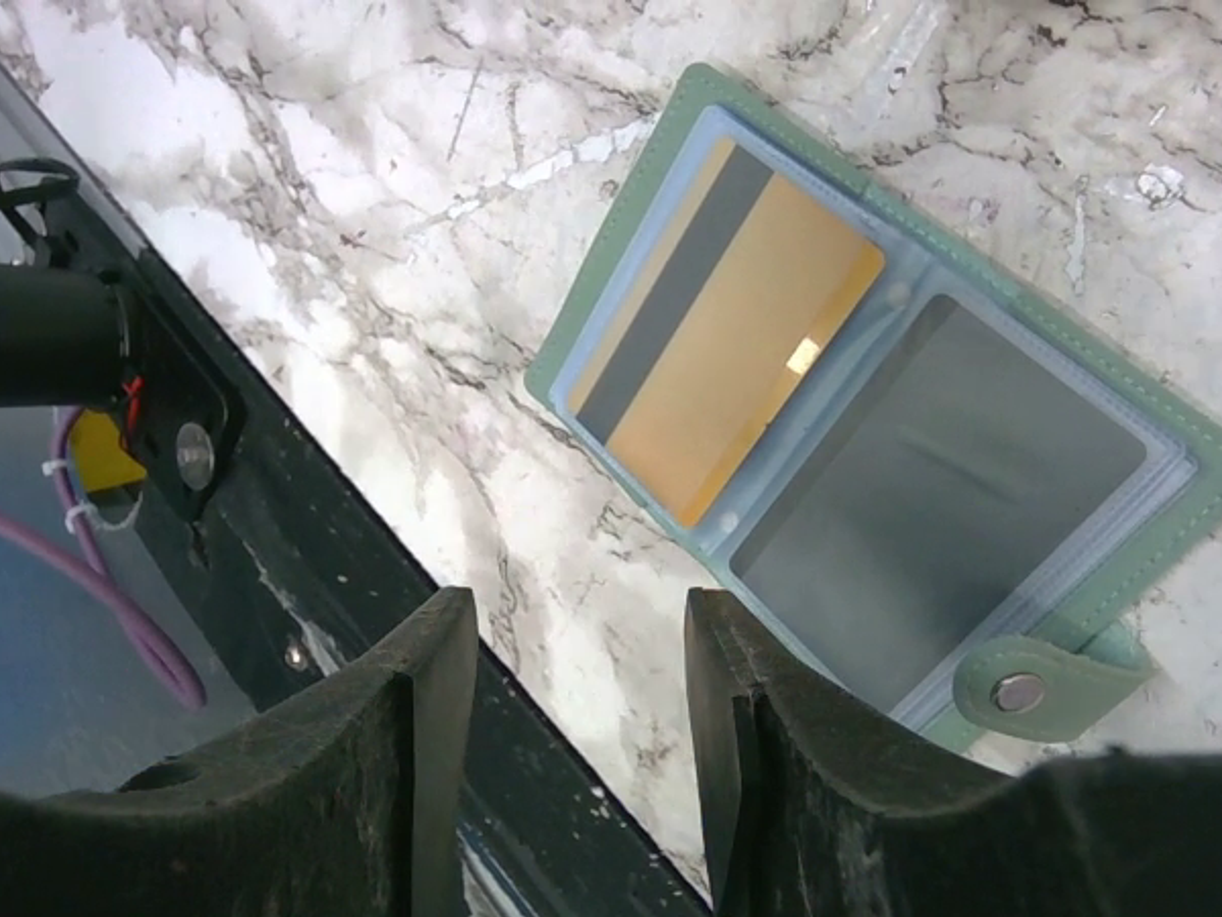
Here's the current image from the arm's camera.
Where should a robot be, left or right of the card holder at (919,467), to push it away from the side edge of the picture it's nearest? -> right
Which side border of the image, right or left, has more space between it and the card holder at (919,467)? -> left
